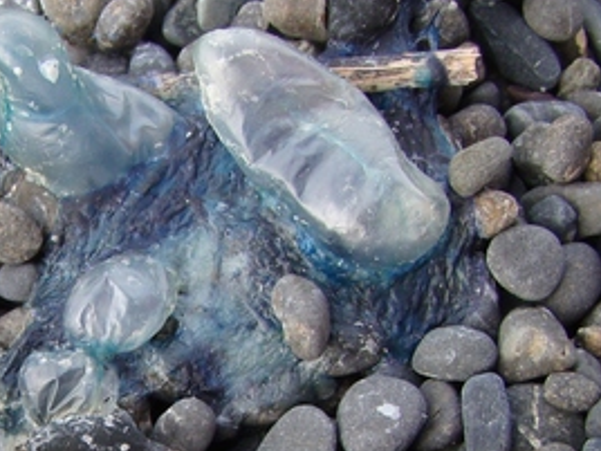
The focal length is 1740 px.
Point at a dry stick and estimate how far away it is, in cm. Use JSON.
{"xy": [411, 70], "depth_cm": 47.4}
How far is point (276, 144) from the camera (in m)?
0.447
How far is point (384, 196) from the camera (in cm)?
43.5
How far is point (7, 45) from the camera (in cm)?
45.4
